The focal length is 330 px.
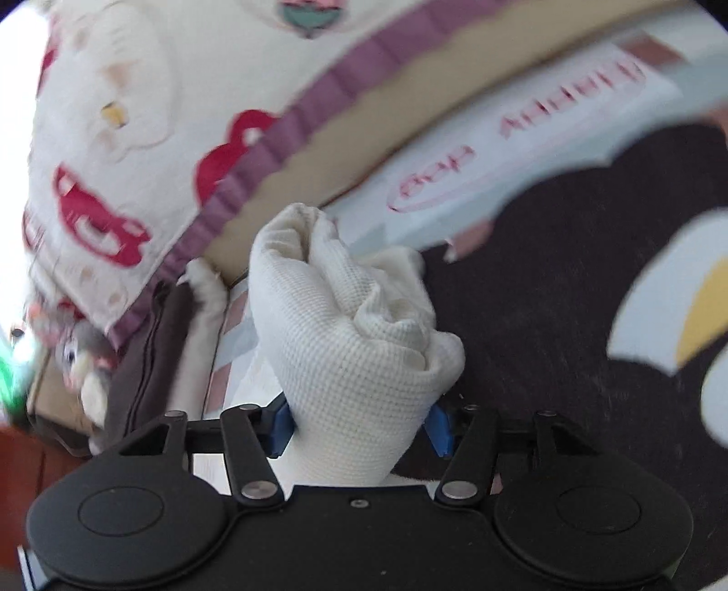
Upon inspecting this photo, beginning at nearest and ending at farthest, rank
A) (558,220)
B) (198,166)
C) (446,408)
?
(446,408) < (558,220) < (198,166)

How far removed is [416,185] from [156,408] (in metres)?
0.42

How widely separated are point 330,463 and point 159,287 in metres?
0.50

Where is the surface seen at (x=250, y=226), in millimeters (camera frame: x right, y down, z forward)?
(-159, -130, 469)

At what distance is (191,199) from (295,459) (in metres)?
0.43

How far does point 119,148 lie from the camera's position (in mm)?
339

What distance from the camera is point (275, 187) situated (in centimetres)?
40.8

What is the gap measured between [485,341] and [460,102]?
0.26 meters

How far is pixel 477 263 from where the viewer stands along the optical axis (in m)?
0.21

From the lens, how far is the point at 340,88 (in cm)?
28.7

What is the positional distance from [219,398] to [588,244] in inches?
17.50

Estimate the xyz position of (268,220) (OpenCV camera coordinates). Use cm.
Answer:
(-12.9, -13.5, 46.1)

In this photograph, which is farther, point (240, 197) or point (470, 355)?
point (240, 197)

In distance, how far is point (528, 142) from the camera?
0.21m

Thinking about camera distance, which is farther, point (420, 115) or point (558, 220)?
point (420, 115)

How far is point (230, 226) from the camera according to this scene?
0.47 meters

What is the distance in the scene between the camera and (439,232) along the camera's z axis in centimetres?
24.6

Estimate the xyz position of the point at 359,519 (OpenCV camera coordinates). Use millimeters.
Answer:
(0, 35, 51)

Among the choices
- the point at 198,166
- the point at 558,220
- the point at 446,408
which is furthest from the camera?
the point at 198,166

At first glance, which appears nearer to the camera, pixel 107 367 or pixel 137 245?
pixel 137 245

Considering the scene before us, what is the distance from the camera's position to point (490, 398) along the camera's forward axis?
0.16 metres

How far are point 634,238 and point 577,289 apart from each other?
0.04 m

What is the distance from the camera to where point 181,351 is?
1.512ft
